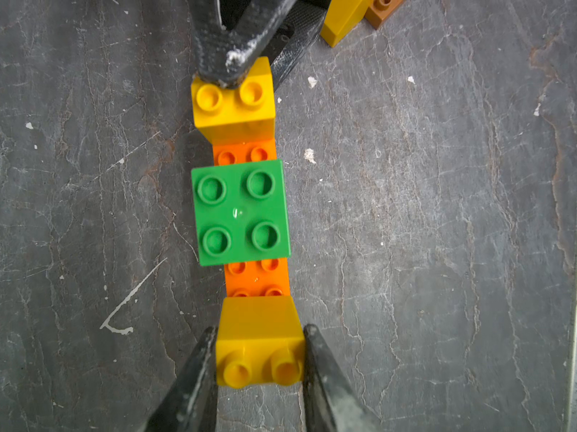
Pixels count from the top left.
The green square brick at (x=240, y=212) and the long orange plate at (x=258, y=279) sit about 0.034 metres from each other.
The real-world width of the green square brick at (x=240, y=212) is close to 0.035 metres.
